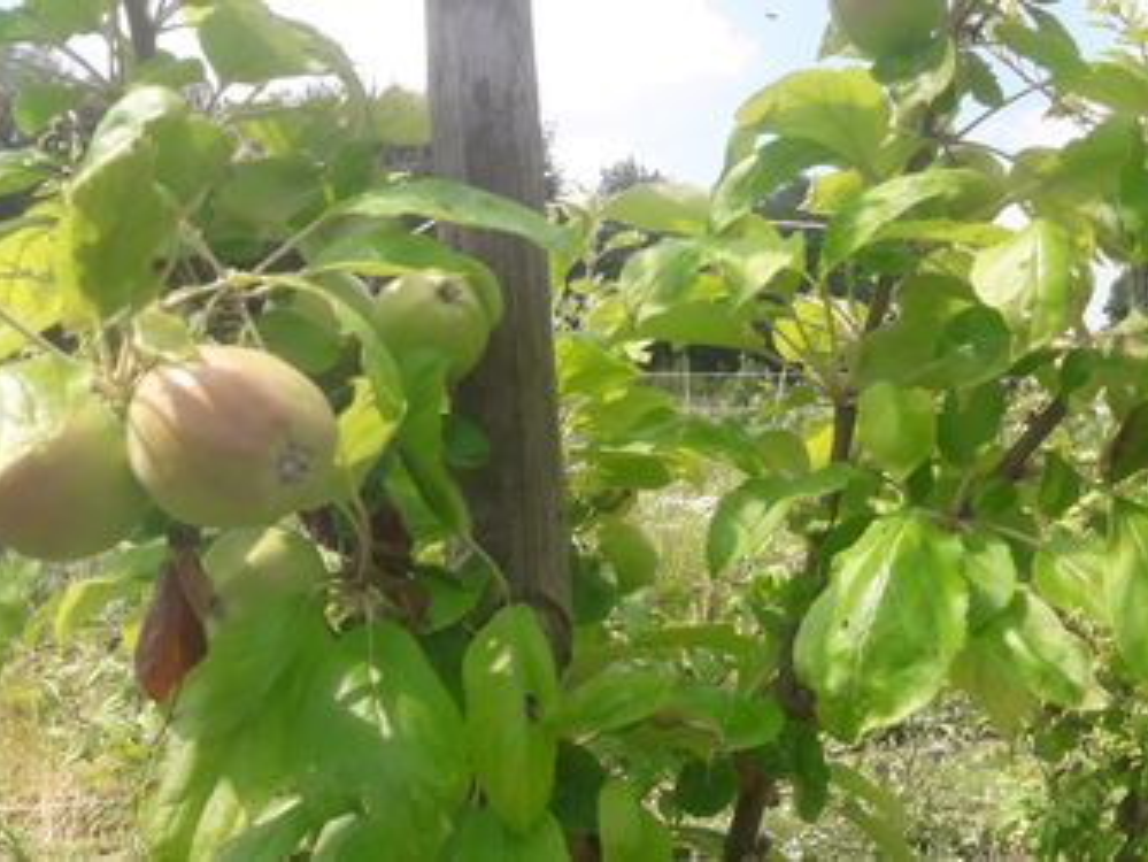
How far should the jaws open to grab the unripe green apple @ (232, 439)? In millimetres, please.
Close to 52 mm.
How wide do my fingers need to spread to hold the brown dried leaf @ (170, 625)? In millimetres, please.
21 mm
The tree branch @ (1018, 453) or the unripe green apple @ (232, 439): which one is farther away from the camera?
It's the tree branch.
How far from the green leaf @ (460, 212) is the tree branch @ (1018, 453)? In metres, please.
approx 0.291 m
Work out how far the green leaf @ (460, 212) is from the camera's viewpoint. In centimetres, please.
It's about 75.7 cm away.
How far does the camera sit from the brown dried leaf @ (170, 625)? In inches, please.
It's roughly 32.4 in from the lens.
